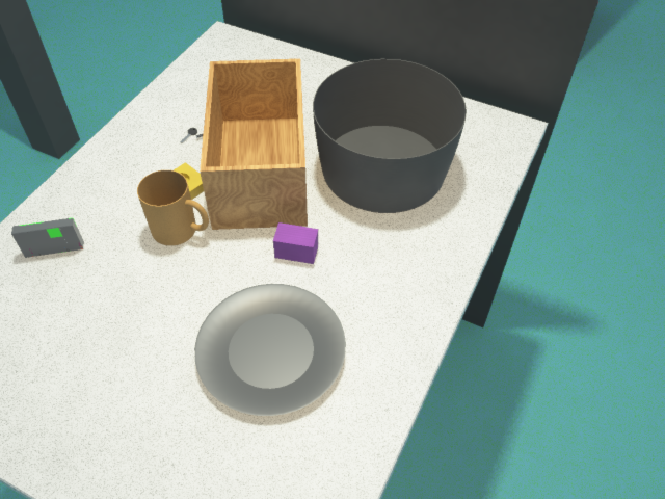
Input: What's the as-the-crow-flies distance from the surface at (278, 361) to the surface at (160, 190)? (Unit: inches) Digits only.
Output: 13
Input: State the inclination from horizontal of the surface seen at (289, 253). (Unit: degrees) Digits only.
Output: 90
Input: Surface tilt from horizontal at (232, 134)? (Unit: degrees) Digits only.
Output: 0
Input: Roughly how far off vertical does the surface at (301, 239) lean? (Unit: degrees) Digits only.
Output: 89
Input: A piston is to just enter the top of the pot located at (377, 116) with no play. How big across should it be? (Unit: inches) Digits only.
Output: 9
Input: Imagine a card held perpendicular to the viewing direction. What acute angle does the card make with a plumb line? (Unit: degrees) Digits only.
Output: 52
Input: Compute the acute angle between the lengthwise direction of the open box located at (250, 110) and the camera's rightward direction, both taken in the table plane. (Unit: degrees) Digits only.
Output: 87
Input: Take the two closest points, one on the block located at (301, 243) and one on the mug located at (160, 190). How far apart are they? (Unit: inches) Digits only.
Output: 4
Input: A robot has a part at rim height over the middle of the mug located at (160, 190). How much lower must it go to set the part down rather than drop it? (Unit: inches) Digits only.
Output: 4
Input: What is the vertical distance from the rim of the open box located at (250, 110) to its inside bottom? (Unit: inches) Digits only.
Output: 5
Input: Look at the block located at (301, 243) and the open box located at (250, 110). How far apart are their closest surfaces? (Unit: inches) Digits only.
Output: 1
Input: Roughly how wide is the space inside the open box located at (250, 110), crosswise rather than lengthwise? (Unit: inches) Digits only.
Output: 5
